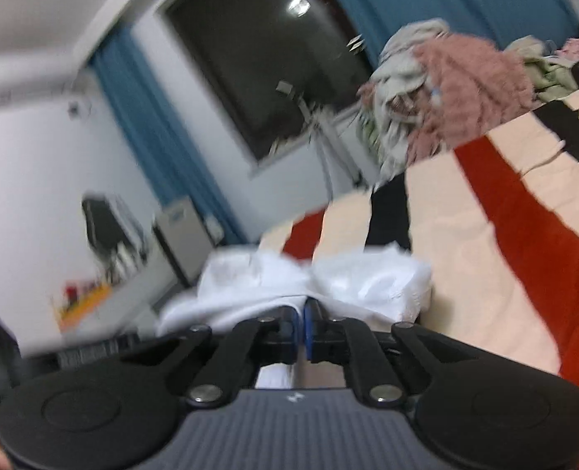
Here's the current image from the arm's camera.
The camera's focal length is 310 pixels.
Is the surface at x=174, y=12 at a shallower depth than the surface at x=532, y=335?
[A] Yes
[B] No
[B] No
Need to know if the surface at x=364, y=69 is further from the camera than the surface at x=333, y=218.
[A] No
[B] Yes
[B] Yes
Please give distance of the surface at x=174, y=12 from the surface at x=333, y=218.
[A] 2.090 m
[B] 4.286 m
[A] 2.090 m
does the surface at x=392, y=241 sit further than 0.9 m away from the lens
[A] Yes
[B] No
[B] No
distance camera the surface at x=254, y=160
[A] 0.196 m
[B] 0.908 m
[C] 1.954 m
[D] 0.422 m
[C] 1.954 m
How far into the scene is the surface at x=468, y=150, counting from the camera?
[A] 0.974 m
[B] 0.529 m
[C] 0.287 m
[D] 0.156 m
[B] 0.529 m
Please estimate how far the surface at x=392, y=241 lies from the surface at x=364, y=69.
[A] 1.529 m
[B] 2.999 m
[A] 1.529 m
